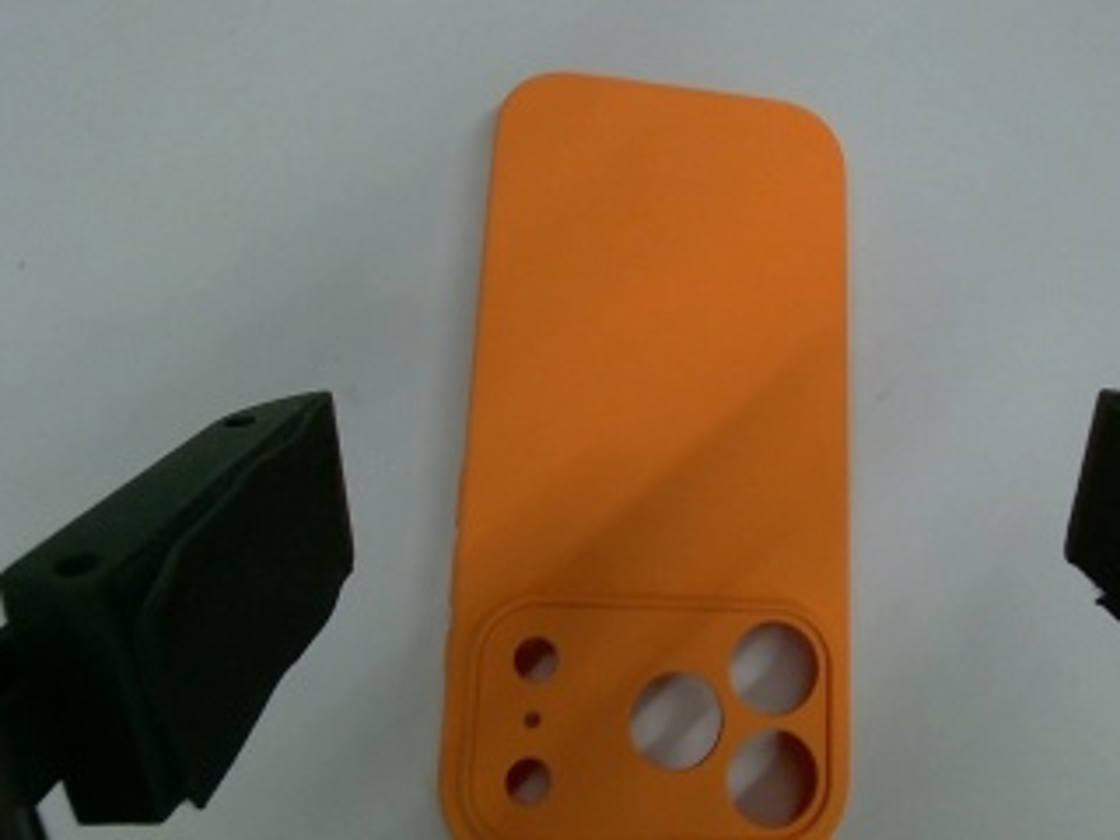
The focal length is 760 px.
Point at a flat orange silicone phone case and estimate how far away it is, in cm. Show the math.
Pixel: (656, 439)
Opposite edges: (467, 456), (848, 456)
Span in pixels = 848 - 467 = 381 px
Physical span ~ 7.4 cm
Depth = focal length * physical span / span in pixels = 760 * 7.4 / 381 = 14.8 cm
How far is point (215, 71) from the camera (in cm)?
15.7
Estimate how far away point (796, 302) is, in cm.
15.7
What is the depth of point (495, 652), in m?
0.13
